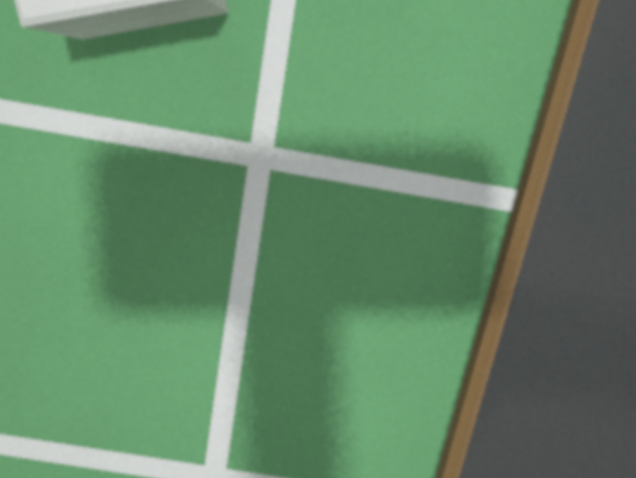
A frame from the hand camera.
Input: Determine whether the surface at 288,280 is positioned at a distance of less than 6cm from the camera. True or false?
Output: false
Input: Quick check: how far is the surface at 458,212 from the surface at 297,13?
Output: In the real scene, the surface at 458,212 and the surface at 297,13 are separated by 3.7cm, point to point.
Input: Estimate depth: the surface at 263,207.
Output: The z-distance from the camera to the surface at 263,207 is 11.5cm.
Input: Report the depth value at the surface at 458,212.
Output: Looking through the camera, the surface at 458,212 is about 11.3cm away.
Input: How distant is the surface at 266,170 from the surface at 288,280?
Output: The distance of the surface at 288,280 from the surface at 266,170 is about 1.7cm.
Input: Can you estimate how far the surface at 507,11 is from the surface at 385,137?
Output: Going straight from the surface at 385,137 to the surface at 507,11 covers 2.5cm.
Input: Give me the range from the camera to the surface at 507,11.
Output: From where the picture was taken, the surface at 507,11 is about 10.7cm away.
